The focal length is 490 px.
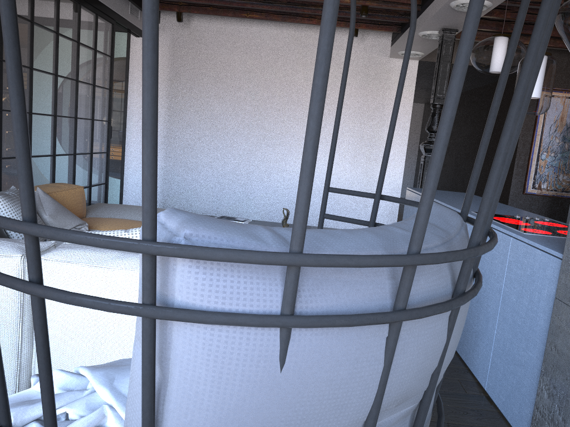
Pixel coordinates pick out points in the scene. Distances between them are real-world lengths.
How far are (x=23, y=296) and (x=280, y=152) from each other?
5.25 metres

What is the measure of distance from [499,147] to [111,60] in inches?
238

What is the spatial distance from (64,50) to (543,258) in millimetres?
4502

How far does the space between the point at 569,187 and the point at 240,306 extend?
754 centimetres

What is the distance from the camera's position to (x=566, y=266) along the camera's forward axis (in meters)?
1.88

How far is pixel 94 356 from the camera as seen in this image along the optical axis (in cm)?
188

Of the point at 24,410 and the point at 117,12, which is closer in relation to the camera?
the point at 24,410

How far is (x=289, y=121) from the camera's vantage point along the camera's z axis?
6873 millimetres

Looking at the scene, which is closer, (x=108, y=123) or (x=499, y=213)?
(x=499, y=213)

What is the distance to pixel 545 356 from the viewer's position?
1.96 metres

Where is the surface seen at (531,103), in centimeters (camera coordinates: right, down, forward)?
(136, -63, 273)

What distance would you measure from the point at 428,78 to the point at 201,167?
161 inches

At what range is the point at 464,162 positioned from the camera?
8.97m

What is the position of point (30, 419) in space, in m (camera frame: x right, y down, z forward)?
(-0.36, 0.29, 0.71)

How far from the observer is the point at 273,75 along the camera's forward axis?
679 cm

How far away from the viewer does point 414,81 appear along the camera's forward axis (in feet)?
22.1

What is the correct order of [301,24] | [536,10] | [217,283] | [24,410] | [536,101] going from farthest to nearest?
[301,24]
[536,10]
[536,101]
[24,410]
[217,283]

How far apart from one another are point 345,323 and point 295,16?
615 centimetres

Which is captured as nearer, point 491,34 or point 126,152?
point 491,34

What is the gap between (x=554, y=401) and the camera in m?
1.87

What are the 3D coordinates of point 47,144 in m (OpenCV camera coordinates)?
(-2.20, -0.67, 4.58)

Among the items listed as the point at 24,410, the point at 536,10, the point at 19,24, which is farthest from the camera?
the point at 536,10

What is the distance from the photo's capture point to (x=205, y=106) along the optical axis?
271 inches
